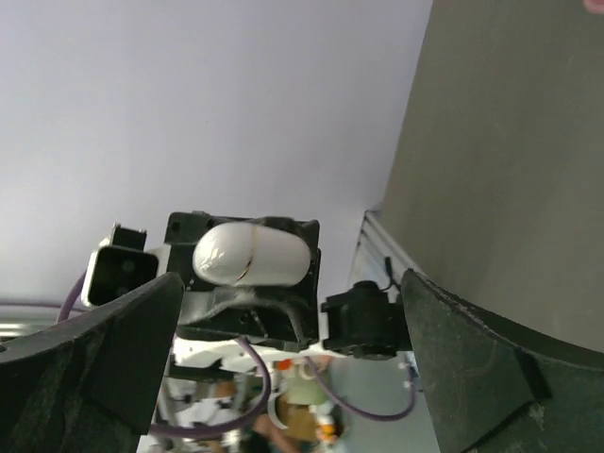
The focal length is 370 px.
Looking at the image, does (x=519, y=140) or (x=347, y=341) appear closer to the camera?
(x=519, y=140)

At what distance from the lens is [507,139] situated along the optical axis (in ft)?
1.299

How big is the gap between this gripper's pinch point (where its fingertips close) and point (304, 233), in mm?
34

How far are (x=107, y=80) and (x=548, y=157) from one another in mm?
608

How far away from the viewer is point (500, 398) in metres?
0.079

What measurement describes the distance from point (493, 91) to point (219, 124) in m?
0.421

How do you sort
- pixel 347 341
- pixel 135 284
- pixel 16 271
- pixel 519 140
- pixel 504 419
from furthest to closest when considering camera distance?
pixel 16 271 > pixel 347 341 > pixel 519 140 > pixel 135 284 > pixel 504 419

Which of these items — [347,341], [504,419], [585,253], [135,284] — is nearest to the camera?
[504,419]

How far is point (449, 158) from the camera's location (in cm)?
49.6

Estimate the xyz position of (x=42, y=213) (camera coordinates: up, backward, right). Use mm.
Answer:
(28, -643, -455)

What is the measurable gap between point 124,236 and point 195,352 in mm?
255

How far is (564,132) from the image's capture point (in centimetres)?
32.9

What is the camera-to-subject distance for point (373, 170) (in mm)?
722

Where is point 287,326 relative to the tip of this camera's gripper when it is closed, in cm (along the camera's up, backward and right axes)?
(-3.6, -6.5, -0.5)

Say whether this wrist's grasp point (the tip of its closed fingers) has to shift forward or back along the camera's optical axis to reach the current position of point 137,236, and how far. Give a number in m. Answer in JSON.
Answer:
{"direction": "forward", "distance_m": 0.115}

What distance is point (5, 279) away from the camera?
0.681m

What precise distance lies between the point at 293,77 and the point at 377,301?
401 mm

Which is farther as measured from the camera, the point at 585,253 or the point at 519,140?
the point at 519,140

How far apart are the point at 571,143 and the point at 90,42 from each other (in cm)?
63.4

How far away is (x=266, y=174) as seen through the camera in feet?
2.259

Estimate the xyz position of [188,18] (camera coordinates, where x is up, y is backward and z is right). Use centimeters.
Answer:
(32.4, -56.1, -17.4)

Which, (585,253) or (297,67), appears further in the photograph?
(297,67)

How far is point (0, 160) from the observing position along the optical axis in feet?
1.951

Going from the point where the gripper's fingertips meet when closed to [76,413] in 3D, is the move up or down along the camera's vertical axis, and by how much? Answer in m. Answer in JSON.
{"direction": "down", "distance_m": 0.019}

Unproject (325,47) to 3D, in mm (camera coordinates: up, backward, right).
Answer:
(303, -613, 39)

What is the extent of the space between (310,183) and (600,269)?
49.0cm

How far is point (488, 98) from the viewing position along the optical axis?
1.408 feet
